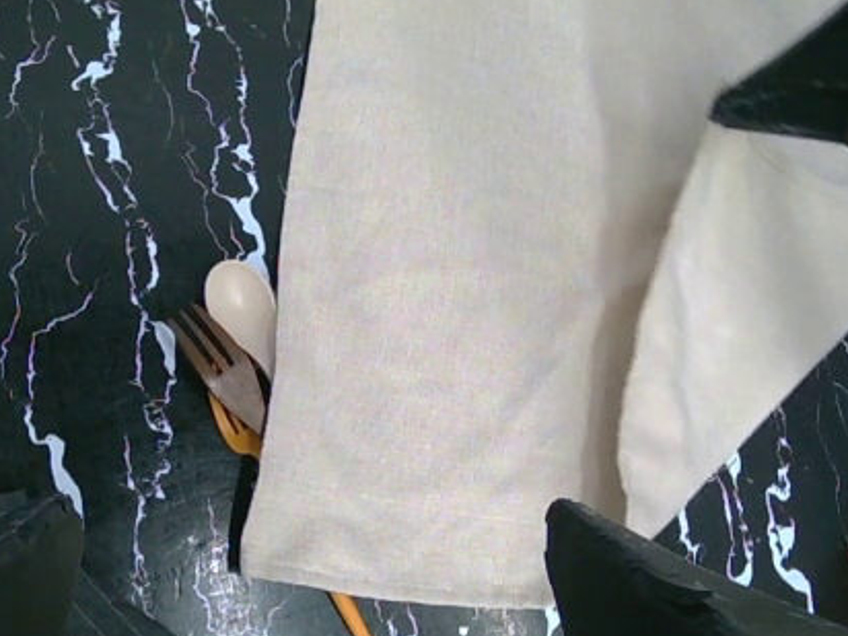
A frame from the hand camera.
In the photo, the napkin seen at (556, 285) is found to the right of the gripper.
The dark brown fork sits 9.6 inches from the gripper's fingertips.
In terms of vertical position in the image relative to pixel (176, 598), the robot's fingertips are further up.
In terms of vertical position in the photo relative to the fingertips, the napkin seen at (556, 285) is further up.
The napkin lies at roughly 18.2 inches from the camera.
